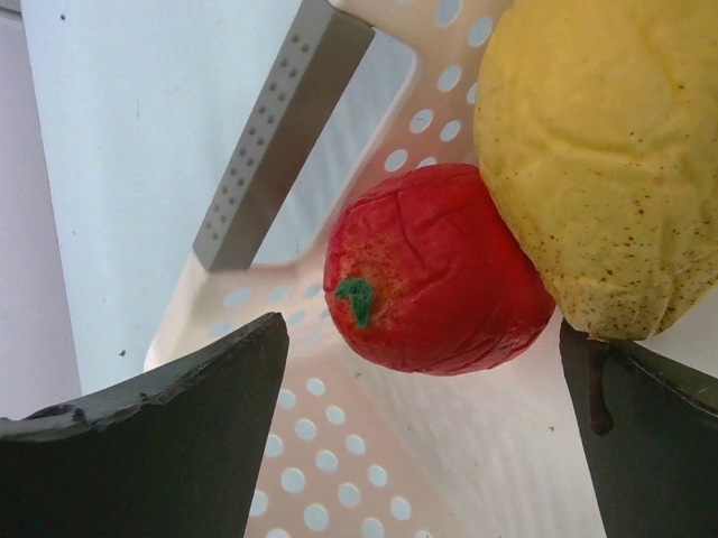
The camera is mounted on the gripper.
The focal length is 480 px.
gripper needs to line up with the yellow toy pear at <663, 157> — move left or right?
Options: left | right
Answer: right
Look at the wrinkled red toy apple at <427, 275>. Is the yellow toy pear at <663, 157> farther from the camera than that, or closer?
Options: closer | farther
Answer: closer
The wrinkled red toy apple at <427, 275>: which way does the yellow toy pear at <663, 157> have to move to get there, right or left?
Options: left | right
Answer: left
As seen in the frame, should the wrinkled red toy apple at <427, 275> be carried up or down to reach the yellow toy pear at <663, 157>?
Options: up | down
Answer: up
